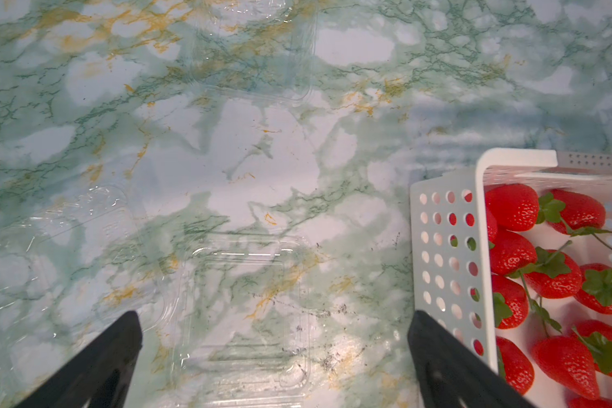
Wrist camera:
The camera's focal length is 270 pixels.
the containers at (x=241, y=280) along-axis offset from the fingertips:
9.9 centimeters
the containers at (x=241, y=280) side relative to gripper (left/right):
left
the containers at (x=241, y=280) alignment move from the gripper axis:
2.2 centimeters left, then 8.7 centimeters down
